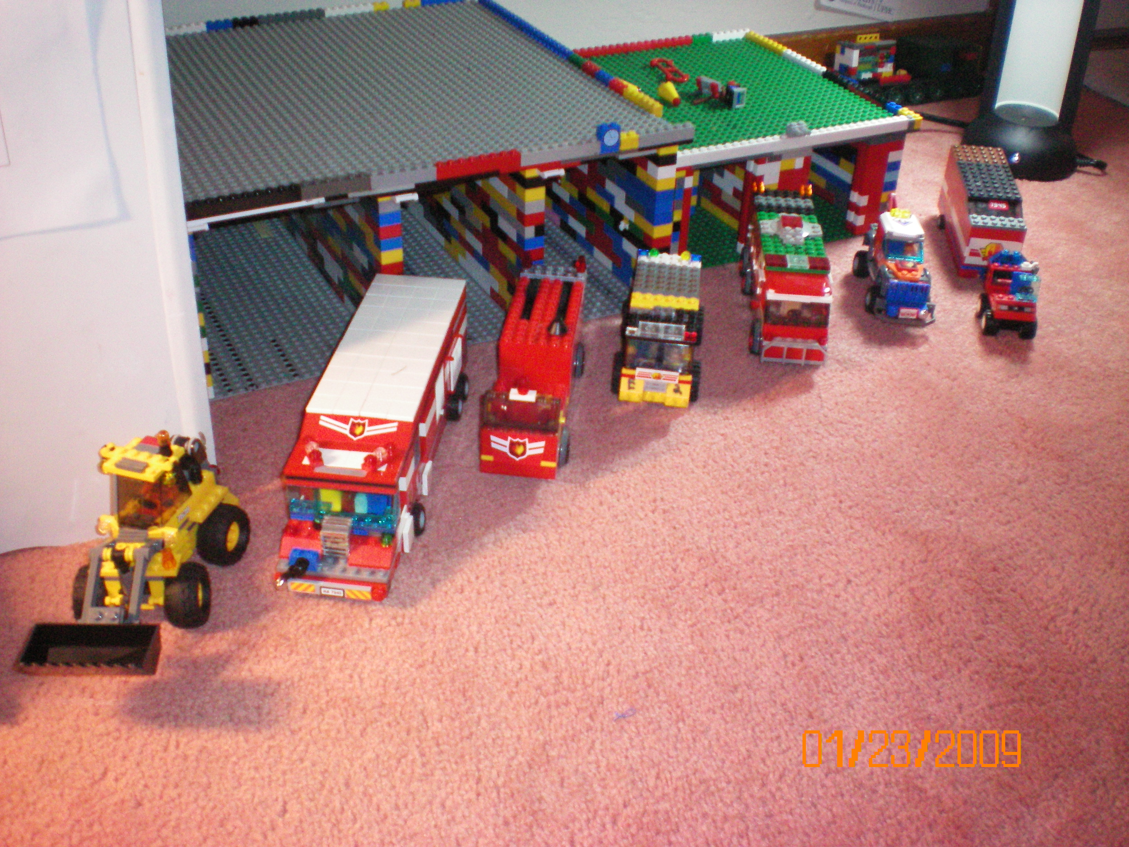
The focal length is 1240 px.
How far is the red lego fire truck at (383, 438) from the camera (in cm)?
78.5
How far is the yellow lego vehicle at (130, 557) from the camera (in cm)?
66.9
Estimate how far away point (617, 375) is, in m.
0.88
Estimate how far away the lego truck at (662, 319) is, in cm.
90.8
